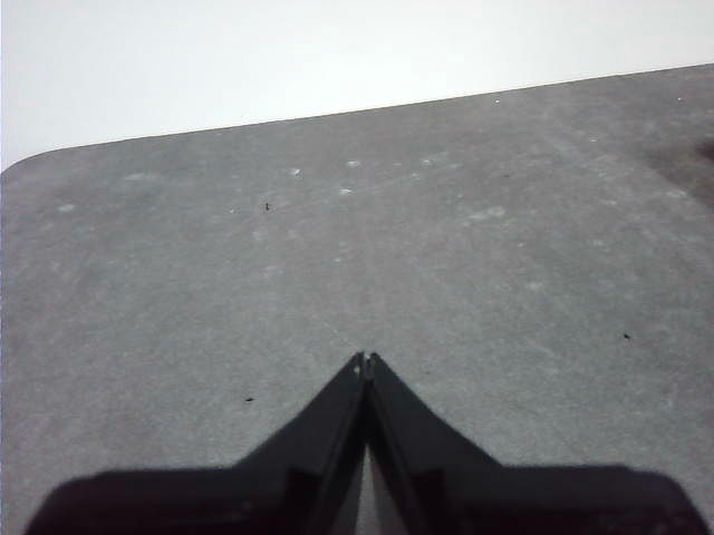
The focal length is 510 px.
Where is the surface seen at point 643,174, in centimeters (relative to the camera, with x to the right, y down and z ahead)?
(25.2, -8.5, 46.3)

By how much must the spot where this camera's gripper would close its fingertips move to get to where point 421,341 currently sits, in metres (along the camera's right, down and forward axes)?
(0.034, 0.018, 0.174)

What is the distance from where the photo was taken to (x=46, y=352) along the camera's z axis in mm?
333

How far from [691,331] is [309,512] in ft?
0.97

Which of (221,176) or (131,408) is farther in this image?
(221,176)

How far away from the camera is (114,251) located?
1.442ft

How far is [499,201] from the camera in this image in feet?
1.47

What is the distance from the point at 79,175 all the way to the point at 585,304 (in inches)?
22.79

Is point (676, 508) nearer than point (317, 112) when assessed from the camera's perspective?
Yes

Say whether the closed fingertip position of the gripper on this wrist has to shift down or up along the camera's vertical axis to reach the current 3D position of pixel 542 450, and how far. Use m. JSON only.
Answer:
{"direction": "down", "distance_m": 0.058}

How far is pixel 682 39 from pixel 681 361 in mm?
639

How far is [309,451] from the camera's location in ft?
0.27

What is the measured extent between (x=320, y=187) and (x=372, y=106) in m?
0.25

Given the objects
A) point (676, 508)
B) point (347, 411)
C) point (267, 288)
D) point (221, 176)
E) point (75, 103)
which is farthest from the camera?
point (75, 103)

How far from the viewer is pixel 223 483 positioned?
0.182 ft

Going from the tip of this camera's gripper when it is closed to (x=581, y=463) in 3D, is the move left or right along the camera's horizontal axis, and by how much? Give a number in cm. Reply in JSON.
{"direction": "right", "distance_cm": 9.7}

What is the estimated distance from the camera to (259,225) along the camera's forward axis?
45.5cm

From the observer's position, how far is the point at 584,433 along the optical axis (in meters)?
0.24

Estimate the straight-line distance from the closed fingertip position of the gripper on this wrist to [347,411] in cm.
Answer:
3.5

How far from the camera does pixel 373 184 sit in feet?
1.66

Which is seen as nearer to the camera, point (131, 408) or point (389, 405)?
point (389, 405)

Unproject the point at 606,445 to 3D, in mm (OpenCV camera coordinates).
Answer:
(111, 82, 235)

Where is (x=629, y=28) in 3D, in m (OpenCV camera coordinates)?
(0.361, -0.329, 0.696)

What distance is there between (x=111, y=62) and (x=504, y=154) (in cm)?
49.6

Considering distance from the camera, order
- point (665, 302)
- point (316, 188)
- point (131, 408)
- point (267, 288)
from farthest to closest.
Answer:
point (316, 188), point (267, 288), point (665, 302), point (131, 408)

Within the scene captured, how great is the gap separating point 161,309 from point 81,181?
0.32m

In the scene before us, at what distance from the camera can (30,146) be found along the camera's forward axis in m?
0.68
